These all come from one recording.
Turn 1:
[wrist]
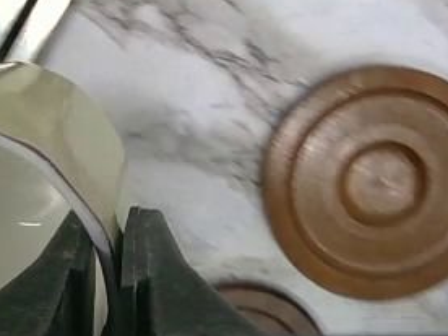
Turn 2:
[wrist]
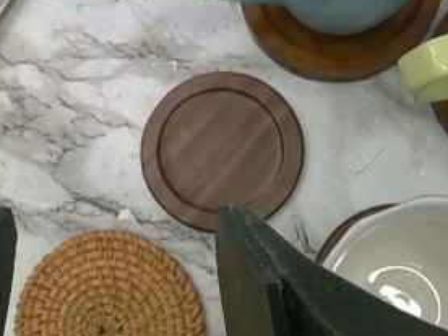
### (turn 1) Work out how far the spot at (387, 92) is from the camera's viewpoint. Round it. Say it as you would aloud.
Twelve inches.

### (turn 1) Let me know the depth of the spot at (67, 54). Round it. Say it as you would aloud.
Eleven inches.

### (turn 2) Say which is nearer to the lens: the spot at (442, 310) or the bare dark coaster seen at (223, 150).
The spot at (442, 310).

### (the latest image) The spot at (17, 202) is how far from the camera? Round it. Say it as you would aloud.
Fourteen inches.

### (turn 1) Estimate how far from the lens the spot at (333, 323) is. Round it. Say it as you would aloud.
Thirteen inches.

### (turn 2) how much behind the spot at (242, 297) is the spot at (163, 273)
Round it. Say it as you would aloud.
Nine inches.

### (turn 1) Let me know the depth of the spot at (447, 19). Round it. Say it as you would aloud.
Twelve inches.

